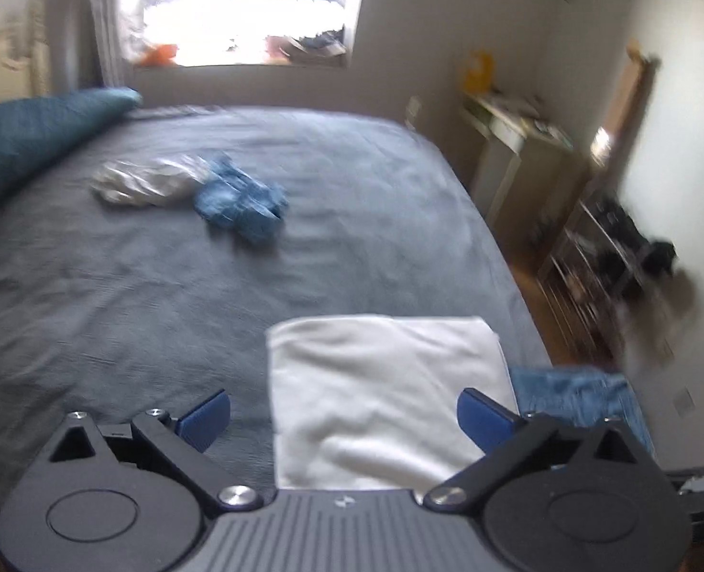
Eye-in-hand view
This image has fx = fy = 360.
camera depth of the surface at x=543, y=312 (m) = 1.357
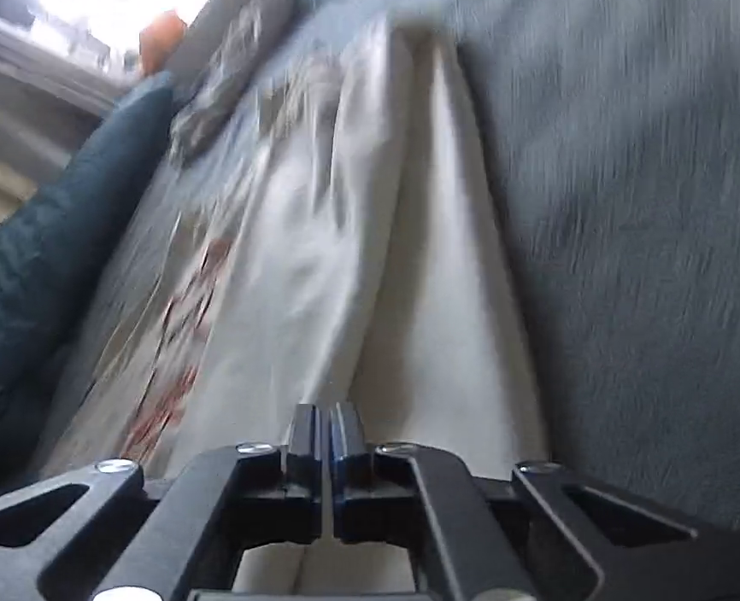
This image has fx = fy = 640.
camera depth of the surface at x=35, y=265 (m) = 1.125
